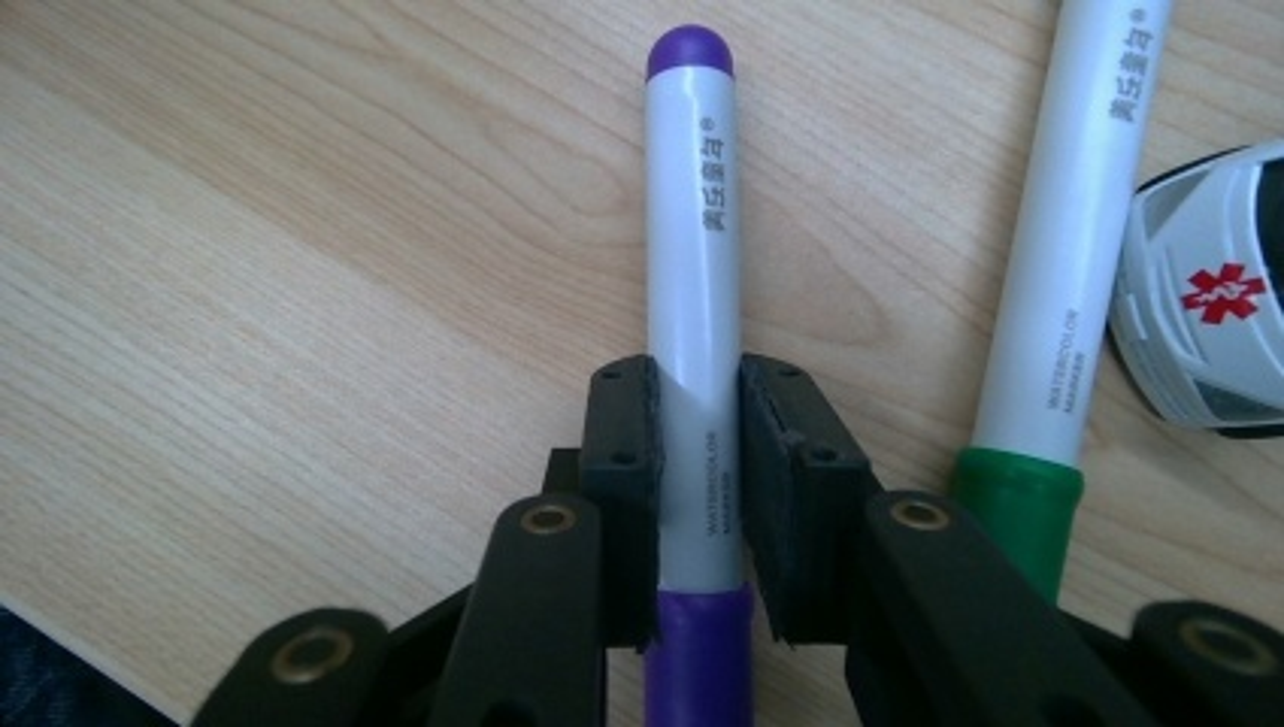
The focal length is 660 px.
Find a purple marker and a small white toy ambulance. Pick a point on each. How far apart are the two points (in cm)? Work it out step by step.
Purple marker: at (698, 655), depth ≈ 8.4 cm
Small white toy ambulance: at (1197, 313), depth ≈ 9.2 cm
Gap across the image ≈ 8.4 cm
Depth gap = 9.2 - 8.4 = 0.8 cm
Total distance = √(gap across the image² + depth gap²) = √(8.4² + 0.8²) = 8.4 cm
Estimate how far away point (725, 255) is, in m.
0.089
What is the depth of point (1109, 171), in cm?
9.8
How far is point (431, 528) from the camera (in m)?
0.112
